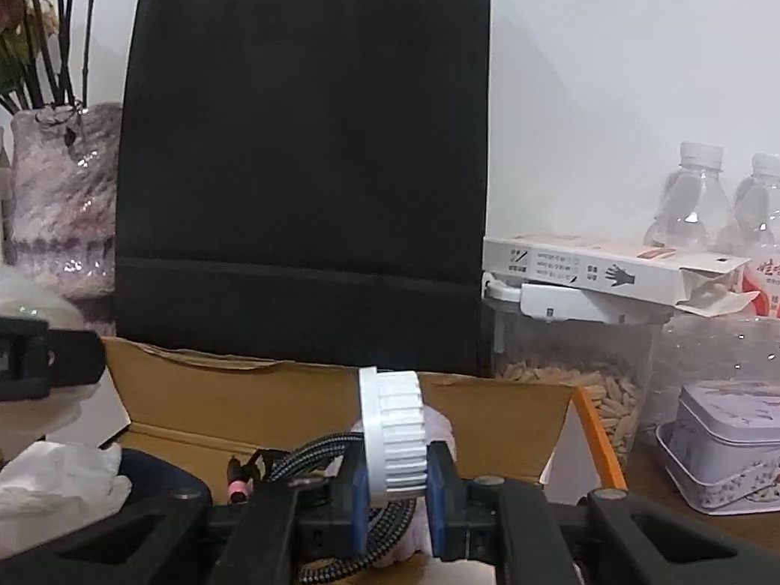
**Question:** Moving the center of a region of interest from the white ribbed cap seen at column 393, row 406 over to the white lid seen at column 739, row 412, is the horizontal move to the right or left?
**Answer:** right

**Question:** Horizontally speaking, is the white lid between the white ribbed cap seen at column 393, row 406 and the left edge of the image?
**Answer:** no

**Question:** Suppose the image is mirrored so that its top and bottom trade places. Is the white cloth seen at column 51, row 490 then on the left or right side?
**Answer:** left

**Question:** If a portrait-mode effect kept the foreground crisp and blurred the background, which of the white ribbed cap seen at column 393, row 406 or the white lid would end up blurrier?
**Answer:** the white lid

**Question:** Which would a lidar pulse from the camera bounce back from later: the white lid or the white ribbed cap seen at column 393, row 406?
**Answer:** the white lid

